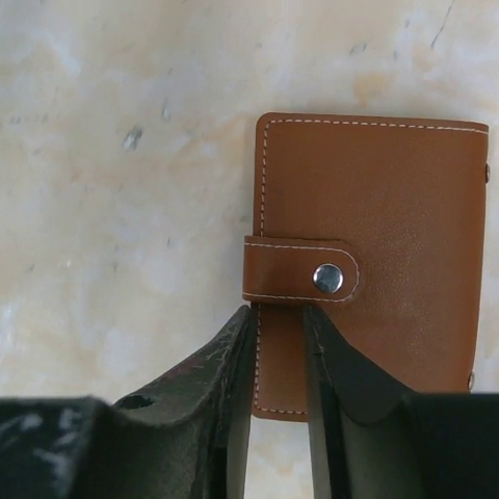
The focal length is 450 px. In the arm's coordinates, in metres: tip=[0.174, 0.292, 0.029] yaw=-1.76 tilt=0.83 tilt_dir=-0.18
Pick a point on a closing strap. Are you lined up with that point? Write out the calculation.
Closing strap: pixel (282, 260)
Spot straight below the gripper: (281, 313)
Offset right in the image ~ 0.000 m
Offset up in the image ~ 0.017 m
Image right, in the arm's axes = (cos(yaw), sin(yaw)) = (cos(-1.76), sin(-1.76)) = (-0.188, -0.982)
Image up, in the arm's axes = (-sin(yaw), cos(yaw)) = (0.982, -0.188)
Move = offset right * image right + offset up * image up = 0.000 * (-0.188, -0.982) + 0.017 * (0.982, -0.188) = (0.017, -0.003) m
New position = tip + move = (0.174, 0.292) + (0.017, -0.003) = (0.191, 0.289) m
Distance to move = sqrt(0.017**2 + (-0.003)**2) = 0.017 m
Lined up (within 0.02 m)? 0.017 < 0.02, so yes
